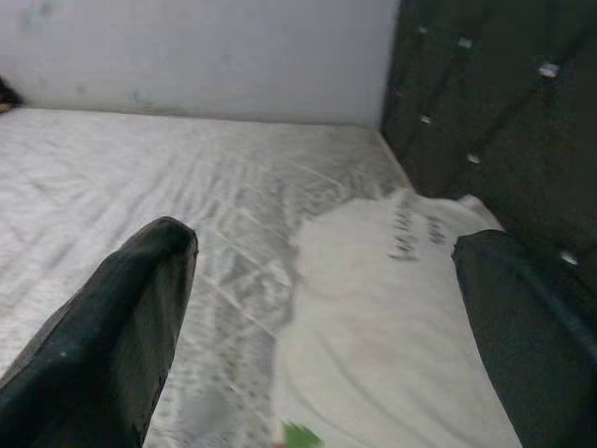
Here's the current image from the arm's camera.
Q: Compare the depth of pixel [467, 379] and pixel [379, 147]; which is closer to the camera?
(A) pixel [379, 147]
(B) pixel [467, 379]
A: B
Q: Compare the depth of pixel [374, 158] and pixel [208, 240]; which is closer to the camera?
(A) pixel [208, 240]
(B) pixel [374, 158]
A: A
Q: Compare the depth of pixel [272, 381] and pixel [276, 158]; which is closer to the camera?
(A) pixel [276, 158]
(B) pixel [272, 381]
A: B
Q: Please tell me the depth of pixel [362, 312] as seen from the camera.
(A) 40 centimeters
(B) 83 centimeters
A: A
